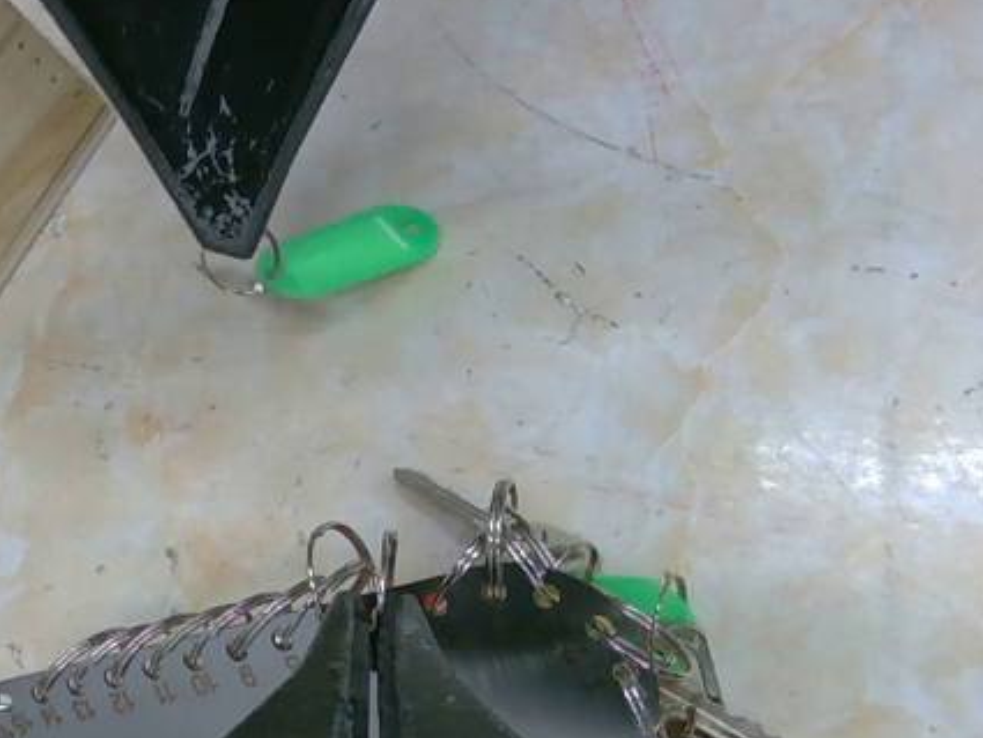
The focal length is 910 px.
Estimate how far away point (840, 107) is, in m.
0.198
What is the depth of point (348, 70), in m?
0.260
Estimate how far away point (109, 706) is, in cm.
17.7
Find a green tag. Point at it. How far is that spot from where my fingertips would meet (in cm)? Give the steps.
Where the fingertips would meet: pixel (380, 620), depth ~ 14.9 cm
Green tag: pixel (352, 248), depth ~ 21.8 cm
Forward = object depth - fingertip depth = 21.8 - 14.9 = 6.9 cm
Right of the fingertips ~ -0.6 cm
Down from the fingertips ~ -8.0 cm
Distance = sqrt(forward**2 + right**2 + down**2) = sqrt(6.9**2 + (-0.6)**2 + (-8.0)**2) = 10.6 cm
